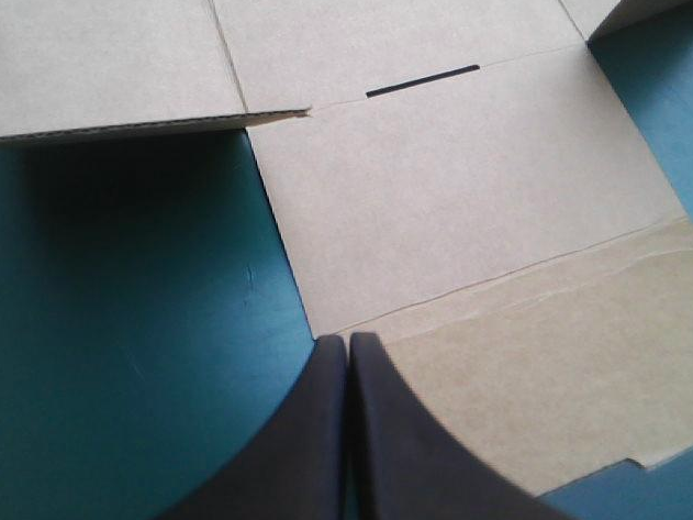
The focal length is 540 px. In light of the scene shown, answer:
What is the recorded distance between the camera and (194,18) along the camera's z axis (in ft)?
0.855

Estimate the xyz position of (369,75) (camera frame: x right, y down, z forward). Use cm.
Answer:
(1.1, -9.0, 26.2)

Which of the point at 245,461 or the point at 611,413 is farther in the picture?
the point at 611,413

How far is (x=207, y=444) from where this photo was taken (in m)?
0.202

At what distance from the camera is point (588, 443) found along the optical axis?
216 millimetres

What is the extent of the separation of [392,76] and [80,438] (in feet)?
0.668

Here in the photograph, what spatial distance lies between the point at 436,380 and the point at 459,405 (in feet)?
0.040

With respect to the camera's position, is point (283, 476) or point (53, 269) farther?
point (53, 269)

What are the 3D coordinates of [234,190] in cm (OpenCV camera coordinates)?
(-4.9, -3.0, 23.5)

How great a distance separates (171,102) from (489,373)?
0.598 feet

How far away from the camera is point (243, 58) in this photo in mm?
257

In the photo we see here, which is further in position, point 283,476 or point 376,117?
point 376,117

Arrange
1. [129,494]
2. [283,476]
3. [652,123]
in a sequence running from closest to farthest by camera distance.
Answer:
[283,476] → [129,494] → [652,123]

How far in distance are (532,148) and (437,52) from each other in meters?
0.068

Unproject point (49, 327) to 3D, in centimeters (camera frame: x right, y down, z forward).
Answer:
(-11.3, 2.5, 21.0)

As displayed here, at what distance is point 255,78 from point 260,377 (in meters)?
0.139

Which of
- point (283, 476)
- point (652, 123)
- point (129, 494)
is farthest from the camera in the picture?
point (652, 123)

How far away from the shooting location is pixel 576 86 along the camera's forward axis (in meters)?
0.271

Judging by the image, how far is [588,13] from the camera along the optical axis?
287mm

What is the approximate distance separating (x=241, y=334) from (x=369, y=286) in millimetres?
56

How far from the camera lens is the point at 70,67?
0.807 ft

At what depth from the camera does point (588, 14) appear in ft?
0.940

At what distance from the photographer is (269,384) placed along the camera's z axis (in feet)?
0.693
